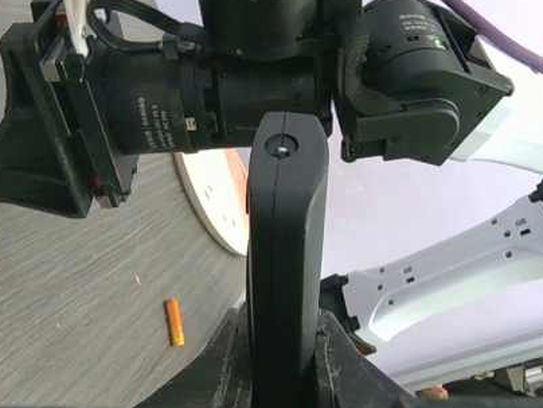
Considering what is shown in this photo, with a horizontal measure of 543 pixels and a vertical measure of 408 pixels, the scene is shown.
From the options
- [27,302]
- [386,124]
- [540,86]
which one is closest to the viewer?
[386,124]

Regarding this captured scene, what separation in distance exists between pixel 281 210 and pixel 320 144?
1.6cm

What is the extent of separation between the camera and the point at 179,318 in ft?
1.558

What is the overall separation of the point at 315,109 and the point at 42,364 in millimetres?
222

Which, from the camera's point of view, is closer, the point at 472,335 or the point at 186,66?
the point at 186,66

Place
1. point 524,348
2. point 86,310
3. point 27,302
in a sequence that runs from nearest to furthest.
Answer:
point 27,302
point 86,310
point 524,348

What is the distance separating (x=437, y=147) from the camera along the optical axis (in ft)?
0.880

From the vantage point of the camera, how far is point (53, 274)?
359mm

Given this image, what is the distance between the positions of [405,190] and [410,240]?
0.080m

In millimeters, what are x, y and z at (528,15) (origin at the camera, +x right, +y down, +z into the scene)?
(343, -250, 709)

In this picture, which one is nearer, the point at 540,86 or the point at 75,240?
the point at 540,86

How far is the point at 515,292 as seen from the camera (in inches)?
30.90

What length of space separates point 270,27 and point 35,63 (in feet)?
0.345

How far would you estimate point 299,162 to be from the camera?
8.9 cm

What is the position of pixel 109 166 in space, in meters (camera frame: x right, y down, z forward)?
(-0.082, -0.019, 0.274)

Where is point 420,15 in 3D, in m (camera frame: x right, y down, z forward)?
(0.077, -0.097, 0.279)

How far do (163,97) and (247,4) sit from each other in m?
0.066

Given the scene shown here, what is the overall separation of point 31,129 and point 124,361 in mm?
192

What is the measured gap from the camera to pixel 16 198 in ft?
1.001

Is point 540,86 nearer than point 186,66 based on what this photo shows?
No

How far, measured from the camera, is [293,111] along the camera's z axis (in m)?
0.268

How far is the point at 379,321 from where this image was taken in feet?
1.549

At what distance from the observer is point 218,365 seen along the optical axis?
0.311 ft
